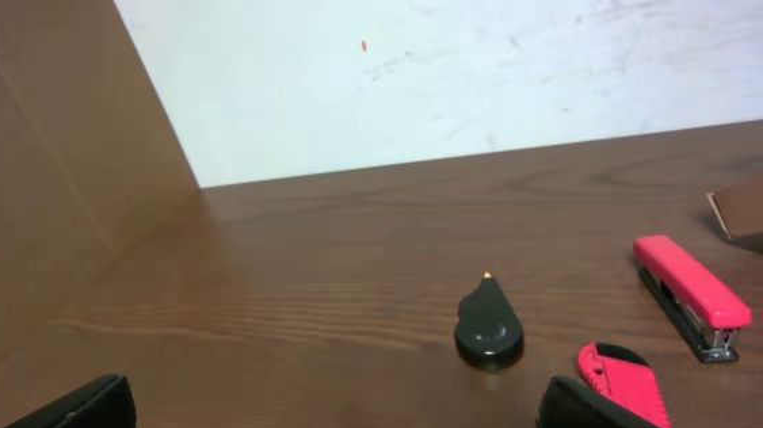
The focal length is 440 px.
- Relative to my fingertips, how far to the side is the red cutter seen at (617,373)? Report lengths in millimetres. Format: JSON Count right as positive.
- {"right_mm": 168}
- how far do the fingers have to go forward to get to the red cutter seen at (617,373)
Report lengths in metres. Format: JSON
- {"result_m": 0.127}
